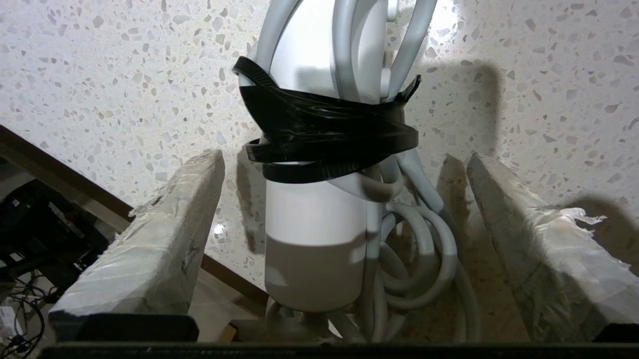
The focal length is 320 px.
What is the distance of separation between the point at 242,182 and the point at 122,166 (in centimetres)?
6.3

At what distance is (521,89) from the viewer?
5.13 inches

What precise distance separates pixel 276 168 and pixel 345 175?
2.0 cm

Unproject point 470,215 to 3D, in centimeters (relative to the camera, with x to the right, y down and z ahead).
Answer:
(6.8, 1.6, 14.5)

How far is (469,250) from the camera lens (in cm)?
14.9

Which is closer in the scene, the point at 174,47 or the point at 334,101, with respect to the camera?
the point at 334,101

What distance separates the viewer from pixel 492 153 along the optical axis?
0.452ft

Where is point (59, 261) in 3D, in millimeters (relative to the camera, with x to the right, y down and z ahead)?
(-768, 239, 937)

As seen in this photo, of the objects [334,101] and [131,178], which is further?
[131,178]

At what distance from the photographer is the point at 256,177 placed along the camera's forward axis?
0.504ft

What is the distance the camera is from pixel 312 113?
8.7 cm

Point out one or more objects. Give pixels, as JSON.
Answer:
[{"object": "handle", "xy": [311, 240]}]

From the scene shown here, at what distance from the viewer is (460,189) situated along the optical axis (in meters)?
0.14

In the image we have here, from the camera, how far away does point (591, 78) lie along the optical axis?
0.13 meters

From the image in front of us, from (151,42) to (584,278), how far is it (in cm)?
17.6

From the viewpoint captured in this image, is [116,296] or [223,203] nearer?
[116,296]

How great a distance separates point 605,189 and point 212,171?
0.524 ft

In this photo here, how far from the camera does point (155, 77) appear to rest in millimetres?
149
